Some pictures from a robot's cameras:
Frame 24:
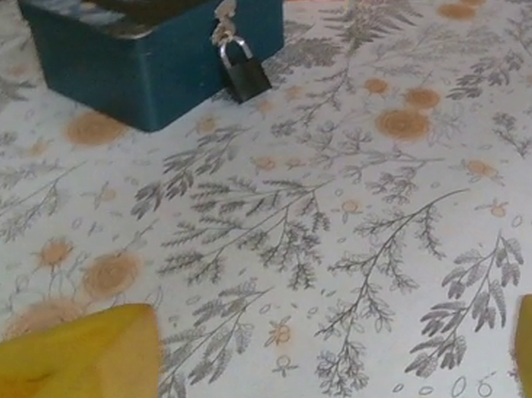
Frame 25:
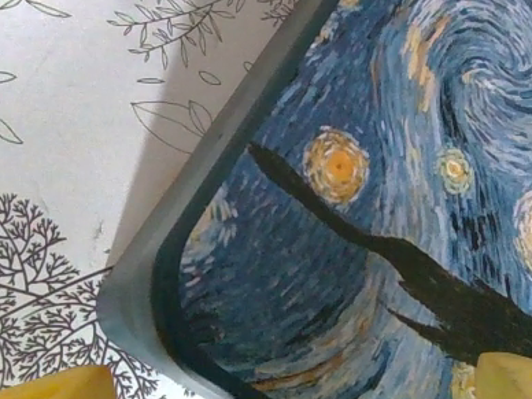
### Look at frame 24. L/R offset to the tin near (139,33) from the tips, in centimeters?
12.1 cm left.

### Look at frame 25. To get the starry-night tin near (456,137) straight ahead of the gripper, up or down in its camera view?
Up.

